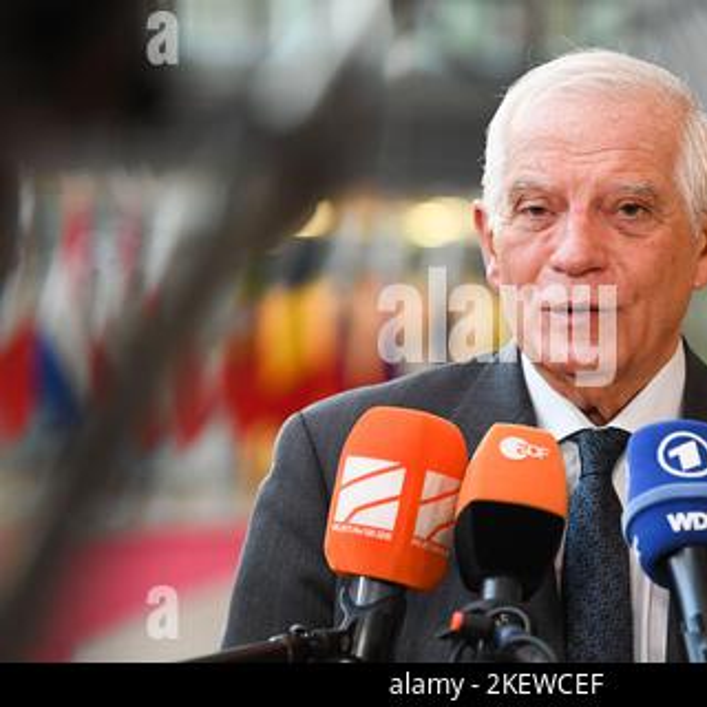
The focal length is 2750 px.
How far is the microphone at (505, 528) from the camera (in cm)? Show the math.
Opposite edges: (516, 424), (497, 661)
True size across the view ≈ 12.2 cm
Apparent size = √((516 − 497)² + (661 − 424)²) = 238 px
Depth = focal length × true size ÷ apparent size = 2750 × 12.2 ÷ 238 = 141.0 cm
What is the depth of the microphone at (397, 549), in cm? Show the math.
Opposite edges: (413, 409), (365, 660)
True size across the view ≈ 13.3 cm
Apparent size = √((413 − 365)² + (660 − 409)²) = 256 px
Depth = focal length × true size ÷ apparent size = 2750 × 13.3 ÷ 256 = 142.9 cm
